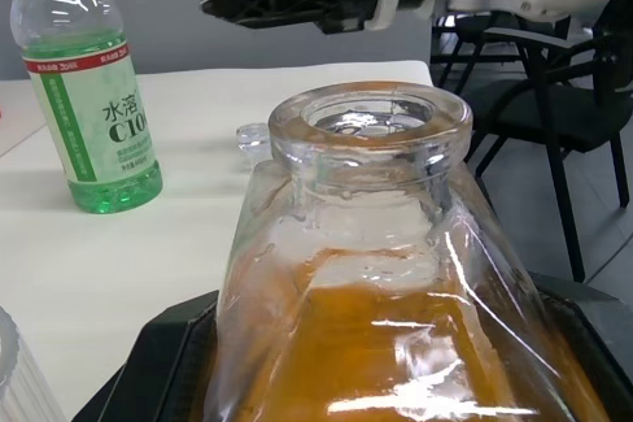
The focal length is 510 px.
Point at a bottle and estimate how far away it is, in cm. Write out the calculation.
Position in the image: (68, 29)
Edges: (33, 86), (128, 51)
Span in the image = √((128 − 33)² + (86 − 51)²) = 101 px
Physical span ≈ 6.2 cm
Depth = focal length × physical span / span in the image = 510 × 6.2 / 101 = 31.3 cm
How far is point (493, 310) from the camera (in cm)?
7.4
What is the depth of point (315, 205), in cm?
8.6
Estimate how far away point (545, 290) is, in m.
0.08
